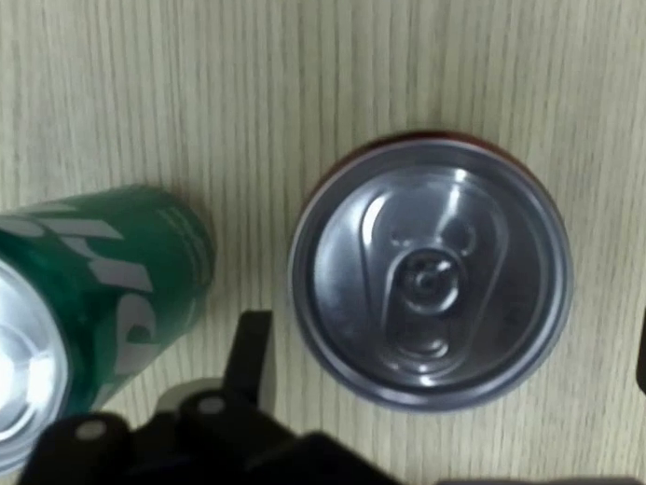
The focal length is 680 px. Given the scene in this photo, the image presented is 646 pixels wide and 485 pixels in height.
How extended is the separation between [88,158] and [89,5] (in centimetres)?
5.2

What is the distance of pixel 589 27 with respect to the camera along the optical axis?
0.727 feet

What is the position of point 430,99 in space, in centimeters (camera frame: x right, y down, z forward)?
(3.6, -4.8, 23.1)

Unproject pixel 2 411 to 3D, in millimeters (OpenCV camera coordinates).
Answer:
(-69, 36, 146)

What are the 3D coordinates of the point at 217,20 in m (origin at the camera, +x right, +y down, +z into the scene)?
(-0.036, -0.075, 0.234)

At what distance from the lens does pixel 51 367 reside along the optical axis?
144 millimetres

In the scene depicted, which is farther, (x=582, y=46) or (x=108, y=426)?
(x=582, y=46)

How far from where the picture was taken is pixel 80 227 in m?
0.173

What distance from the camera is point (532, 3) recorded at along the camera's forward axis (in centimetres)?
22.2

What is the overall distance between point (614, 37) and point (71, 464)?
0.668 ft

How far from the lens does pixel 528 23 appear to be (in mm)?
223

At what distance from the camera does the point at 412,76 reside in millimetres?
230

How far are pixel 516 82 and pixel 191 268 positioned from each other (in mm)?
122

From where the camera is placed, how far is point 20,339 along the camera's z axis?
0.470 ft

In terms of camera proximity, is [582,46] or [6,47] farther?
[6,47]

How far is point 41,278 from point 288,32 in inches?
4.99

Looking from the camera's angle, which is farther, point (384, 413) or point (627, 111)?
point (384, 413)

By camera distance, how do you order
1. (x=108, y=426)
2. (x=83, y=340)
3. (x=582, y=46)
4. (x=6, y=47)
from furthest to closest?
(x=6, y=47) > (x=582, y=46) > (x=83, y=340) > (x=108, y=426)

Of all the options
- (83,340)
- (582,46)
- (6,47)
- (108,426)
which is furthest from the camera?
(6,47)

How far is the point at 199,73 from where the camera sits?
0.238m

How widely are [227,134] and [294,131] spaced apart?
0.077ft

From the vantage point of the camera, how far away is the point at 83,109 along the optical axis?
0.244 m

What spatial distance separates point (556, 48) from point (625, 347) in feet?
0.343
